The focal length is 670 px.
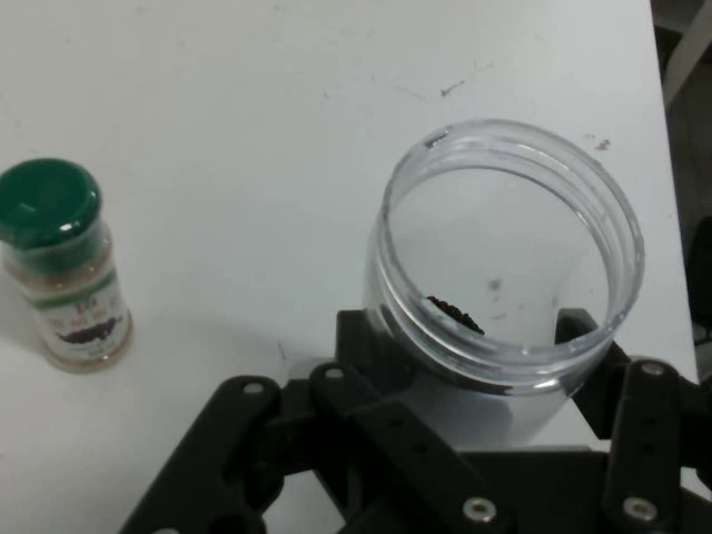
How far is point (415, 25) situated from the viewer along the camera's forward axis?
0.46m

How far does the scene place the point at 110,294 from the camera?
26.9 centimetres

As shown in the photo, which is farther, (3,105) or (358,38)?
(358,38)

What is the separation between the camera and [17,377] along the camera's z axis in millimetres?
298

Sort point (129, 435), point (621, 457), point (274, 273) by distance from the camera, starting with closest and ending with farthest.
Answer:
point (621, 457), point (129, 435), point (274, 273)

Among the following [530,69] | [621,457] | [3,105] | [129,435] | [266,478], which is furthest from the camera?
[530,69]

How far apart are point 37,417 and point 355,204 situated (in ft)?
0.61

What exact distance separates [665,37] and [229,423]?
120.4cm

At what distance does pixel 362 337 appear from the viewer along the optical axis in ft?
0.56

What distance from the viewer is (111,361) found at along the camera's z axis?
0.30 metres

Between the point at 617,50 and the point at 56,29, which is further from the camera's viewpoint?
the point at 617,50

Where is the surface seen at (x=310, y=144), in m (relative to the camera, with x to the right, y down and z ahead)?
(-0.027, -0.071, 0.391)

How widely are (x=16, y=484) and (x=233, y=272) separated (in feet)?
0.43

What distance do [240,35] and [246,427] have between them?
14.11 inches

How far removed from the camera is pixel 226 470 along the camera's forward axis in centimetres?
11.2

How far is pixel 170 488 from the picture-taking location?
0.10 meters

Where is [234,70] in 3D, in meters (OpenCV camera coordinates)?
(-0.075, -0.120, 0.414)

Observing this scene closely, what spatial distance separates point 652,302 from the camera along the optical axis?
0.36 metres

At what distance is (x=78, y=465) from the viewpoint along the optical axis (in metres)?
0.28

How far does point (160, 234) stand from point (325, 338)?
0.333ft

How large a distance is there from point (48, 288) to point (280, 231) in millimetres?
136

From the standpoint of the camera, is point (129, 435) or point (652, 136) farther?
point (652, 136)

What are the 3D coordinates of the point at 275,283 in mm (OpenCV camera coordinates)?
(-41, 9, 340)
